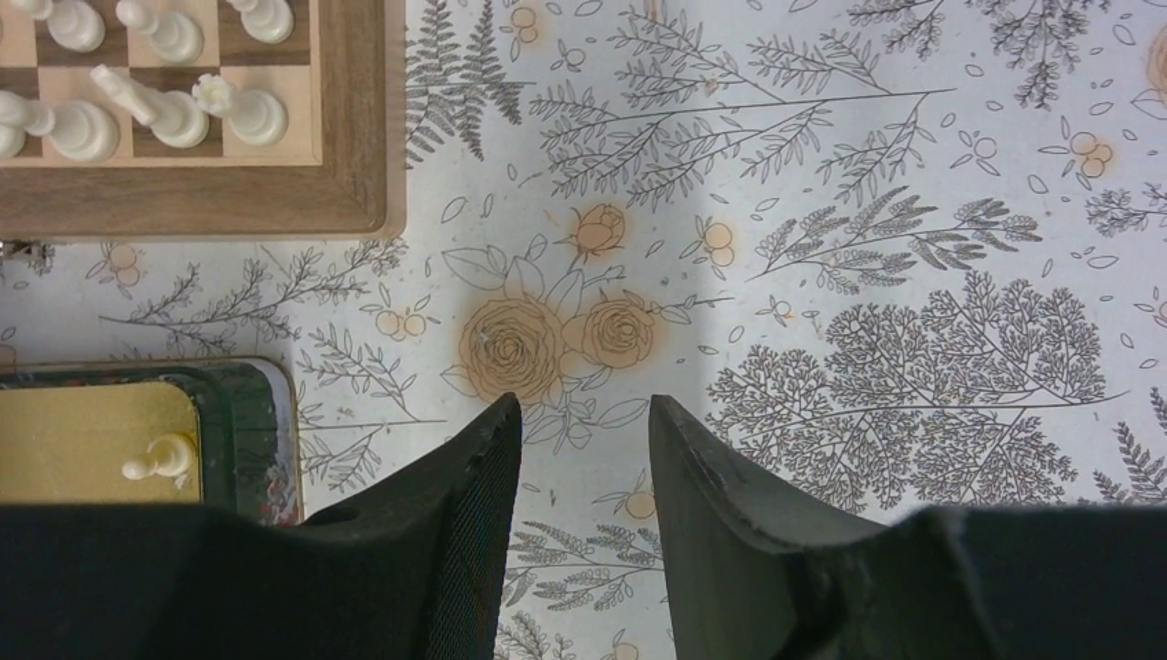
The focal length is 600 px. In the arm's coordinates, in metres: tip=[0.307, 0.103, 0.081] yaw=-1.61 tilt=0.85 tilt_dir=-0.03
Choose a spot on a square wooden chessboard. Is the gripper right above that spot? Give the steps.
Square wooden chessboard: at (318, 184)
Spot straight below the gripper: (591, 379)
Error right in the picture ≈ -0.092 m
Error up in the picture ≈ 0.068 m
Picture right, in the arm's axes = (cos(yaw), sin(yaw)) = (cos(-1.61), sin(-1.61)) = (-0.039, -0.999)
Picture up, in the arm's axes = (-sin(yaw), cos(yaw)) = (0.999, -0.039)
Move = error right * picture right + error up * picture up = -0.092 * (-0.039, -0.999) + 0.068 * (0.999, -0.039) = (0.072, 0.089) m
New position = tip + move = (0.307, 0.103) + (0.072, 0.089) = (0.379, 0.192) m
Length of the move = sqrt(0.072^2 + 0.089^2) = 0.114 m
Lined up (within 0.02 m)? 0.114 >= 0.02, so no
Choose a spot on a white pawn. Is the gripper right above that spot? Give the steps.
White pawn: at (172, 30)
Spot straight below the gripper: (591, 379)
Error right in the picture ≈ -0.135 m
Error up in the picture ≈ 0.118 m
Picture right, in the arm's axes = (cos(yaw), sin(yaw)) = (cos(-1.61), sin(-1.61)) = (-0.039, -0.999)
Picture up, in the arm's axes = (-sin(yaw), cos(yaw)) = (0.999, -0.039)
Move = error right * picture right + error up * picture up = -0.135 * (-0.039, -0.999) + 0.118 * (0.999, -0.039) = (0.123, 0.130) m
New position = tip + move = (0.307, 0.103) + (0.123, 0.130) = (0.430, 0.233) m
Length of the move = sqrt(0.123^2 + 0.130^2) = 0.179 m
Lined up (within 0.02 m)? 0.179 >= 0.02, so no
